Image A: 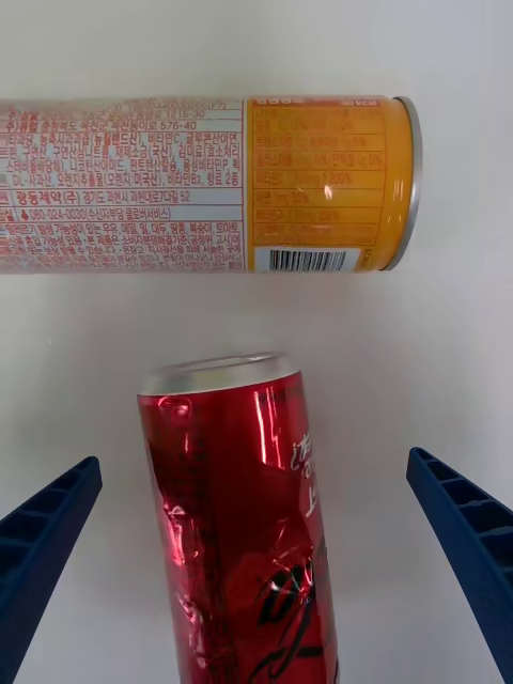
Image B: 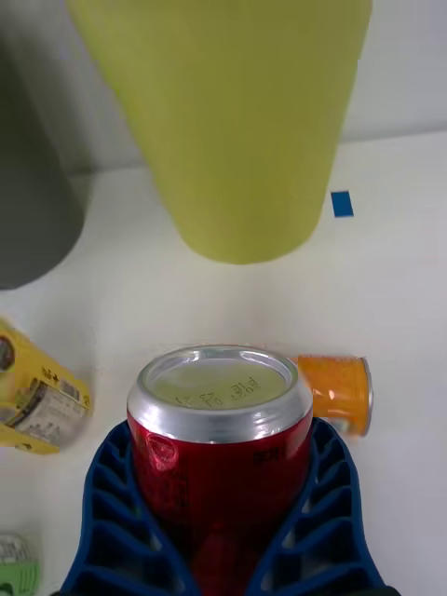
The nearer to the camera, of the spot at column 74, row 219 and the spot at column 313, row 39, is the spot at column 313, row 39.
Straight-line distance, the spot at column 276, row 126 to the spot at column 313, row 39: 2.0 inches.
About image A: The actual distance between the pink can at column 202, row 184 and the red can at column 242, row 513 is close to 3.5 inches.
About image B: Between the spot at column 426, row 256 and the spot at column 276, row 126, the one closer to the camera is the spot at column 276, row 126.
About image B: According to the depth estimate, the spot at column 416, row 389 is 10.6 inches from the camera.
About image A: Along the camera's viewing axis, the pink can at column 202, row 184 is 4.3 inches out.
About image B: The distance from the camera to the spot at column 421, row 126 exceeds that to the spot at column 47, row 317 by 2.9 inches.
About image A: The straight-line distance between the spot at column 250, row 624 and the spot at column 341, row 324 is 4.1 inches.
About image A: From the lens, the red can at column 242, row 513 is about 4.4 inches away.
